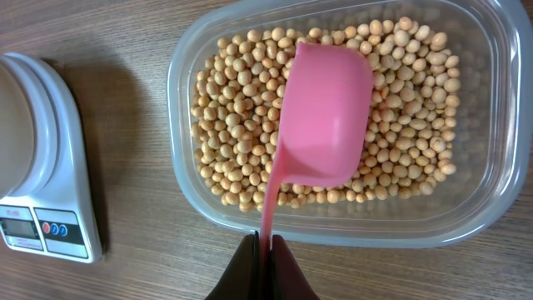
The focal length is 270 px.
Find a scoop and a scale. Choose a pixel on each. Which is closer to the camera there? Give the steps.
Scoop: at (330, 83), depth ~ 10.9 cm
Scale: at (47, 213), depth ~ 28.4 cm
Comparison: 10.9 < 28.4
Answer: scoop
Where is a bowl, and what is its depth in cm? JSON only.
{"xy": [426, 221], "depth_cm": 11.8}
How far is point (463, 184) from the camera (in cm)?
11.9
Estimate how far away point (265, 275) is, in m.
0.076
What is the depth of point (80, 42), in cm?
26.5
